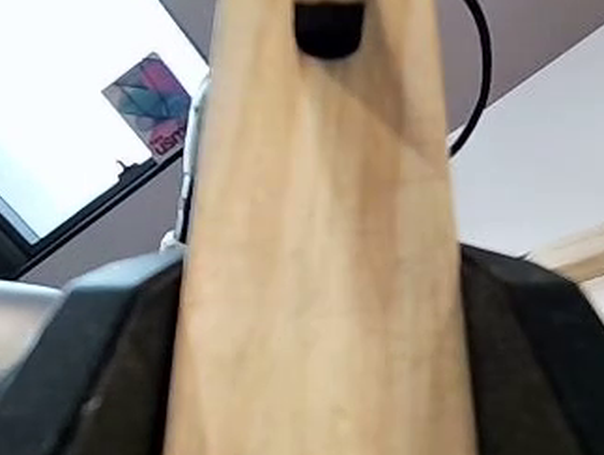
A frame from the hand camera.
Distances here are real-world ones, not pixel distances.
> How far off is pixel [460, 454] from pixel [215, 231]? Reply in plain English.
That's roughly 2 inches.
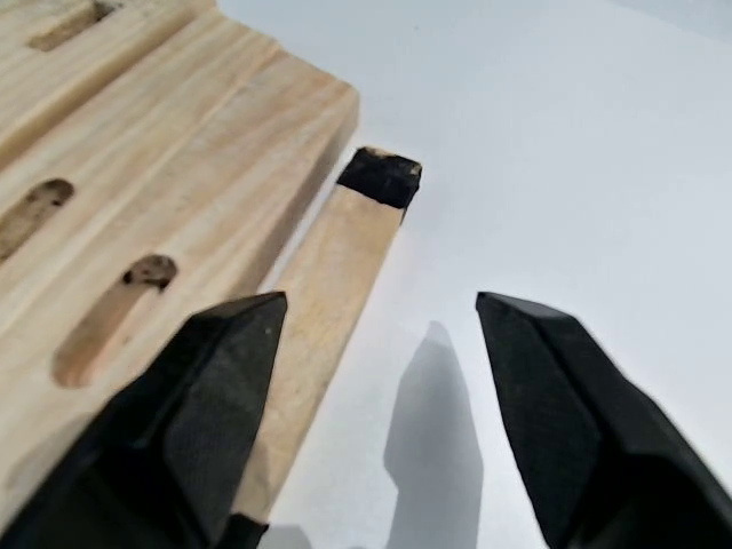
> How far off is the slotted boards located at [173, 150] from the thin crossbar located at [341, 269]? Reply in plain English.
That's roughly 3 inches.
